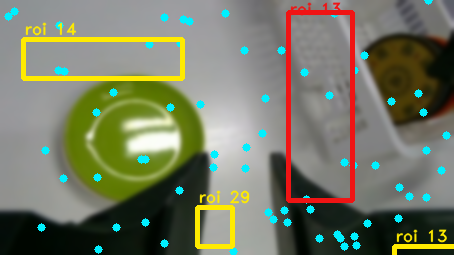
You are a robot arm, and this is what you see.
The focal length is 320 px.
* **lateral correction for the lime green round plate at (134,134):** 13.0 cm to the left
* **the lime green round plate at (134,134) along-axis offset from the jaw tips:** 14.2 cm
